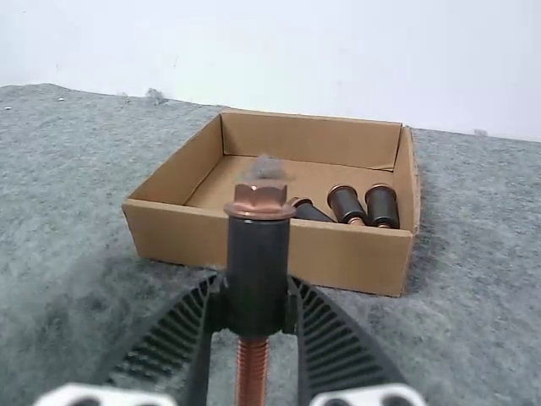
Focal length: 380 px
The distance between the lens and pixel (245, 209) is 10.2 cm.
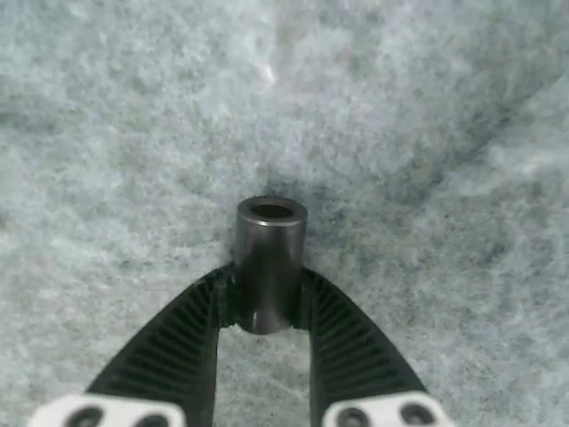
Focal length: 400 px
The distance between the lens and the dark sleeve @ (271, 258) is 10.3 cm.
